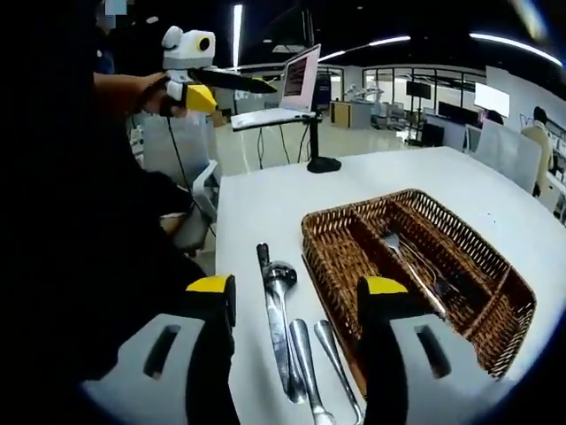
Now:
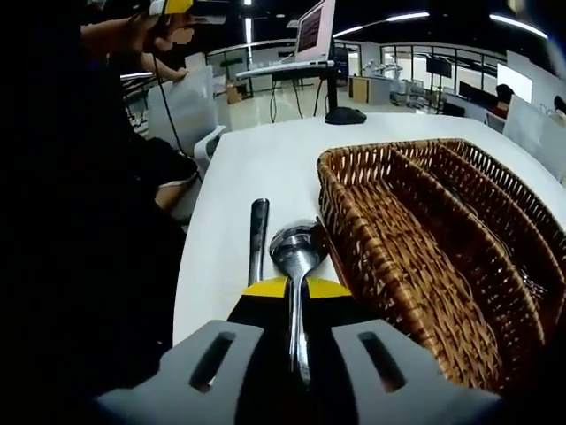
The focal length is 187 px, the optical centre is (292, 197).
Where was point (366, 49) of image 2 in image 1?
[349, 72]
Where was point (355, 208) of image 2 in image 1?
[321, 254]
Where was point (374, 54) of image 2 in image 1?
[356, 77]
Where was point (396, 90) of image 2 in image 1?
[377, 113]
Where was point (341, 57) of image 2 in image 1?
[324, 81]
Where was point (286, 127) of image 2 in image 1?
[274, 174]
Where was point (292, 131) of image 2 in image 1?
[280, 180]
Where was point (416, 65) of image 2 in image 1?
[396, 88]
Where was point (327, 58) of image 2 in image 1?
[310, 109]
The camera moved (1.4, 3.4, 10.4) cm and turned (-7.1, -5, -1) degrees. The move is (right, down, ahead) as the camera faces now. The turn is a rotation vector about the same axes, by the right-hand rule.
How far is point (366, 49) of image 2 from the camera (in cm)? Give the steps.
Match in image 1: (349, 72)
Lens distortion: too large to triangulate
Depth ≈ 395.0 cm
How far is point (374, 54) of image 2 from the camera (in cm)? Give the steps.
Match in image 1: (356, 77)
Lens distortion: too large to triangulate
Depth ≈ 398.6 cm
